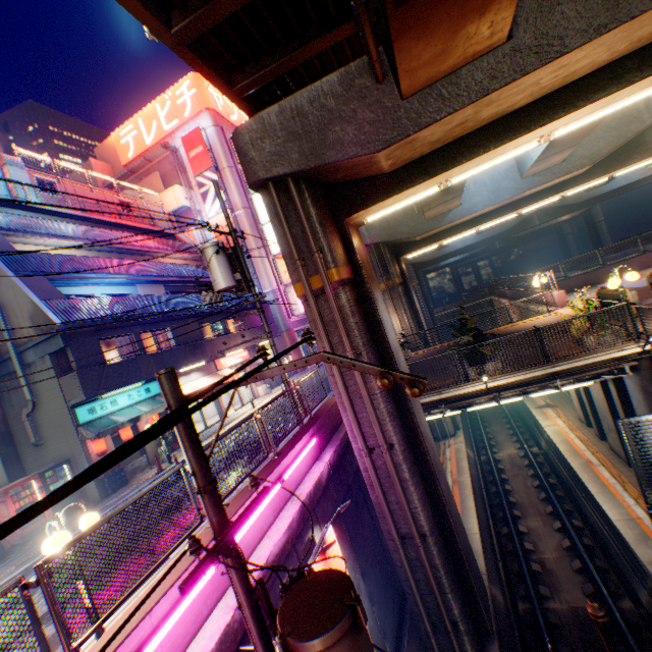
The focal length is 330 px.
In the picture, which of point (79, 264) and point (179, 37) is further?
point (79, 264)

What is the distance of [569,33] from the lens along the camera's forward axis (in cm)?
595

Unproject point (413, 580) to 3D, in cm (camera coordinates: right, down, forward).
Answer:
(228, 665, 852)

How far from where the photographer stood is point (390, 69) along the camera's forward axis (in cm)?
704

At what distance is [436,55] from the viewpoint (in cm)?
608

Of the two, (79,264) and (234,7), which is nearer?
(234,7)

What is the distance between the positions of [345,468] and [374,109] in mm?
9763

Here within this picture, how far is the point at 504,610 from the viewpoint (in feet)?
35.3

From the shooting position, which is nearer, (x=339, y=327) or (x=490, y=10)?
(x=490, y=10)

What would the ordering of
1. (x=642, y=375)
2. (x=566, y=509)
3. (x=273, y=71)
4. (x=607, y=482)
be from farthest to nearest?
(x=566, y=509), (x=607, y=482), (x=642, y=375), (x=273, y=71)

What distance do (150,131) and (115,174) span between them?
6.93m

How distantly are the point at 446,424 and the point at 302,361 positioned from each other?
21.3 meters

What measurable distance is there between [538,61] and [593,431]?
17433mm

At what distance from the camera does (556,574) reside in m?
11.6

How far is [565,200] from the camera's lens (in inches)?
1407

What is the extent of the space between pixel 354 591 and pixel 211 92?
1710 inches

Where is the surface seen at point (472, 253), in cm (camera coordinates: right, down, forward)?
(2818, -1404, 6284)

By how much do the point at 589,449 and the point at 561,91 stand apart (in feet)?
51.4

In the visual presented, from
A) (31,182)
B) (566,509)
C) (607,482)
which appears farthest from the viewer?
(31,182)

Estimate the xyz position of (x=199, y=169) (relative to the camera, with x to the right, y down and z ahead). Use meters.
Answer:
(-13.16, -16.22, 33.81)

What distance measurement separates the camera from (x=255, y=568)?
10.3ft

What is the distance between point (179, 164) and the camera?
111 ft

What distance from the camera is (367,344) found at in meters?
8.65
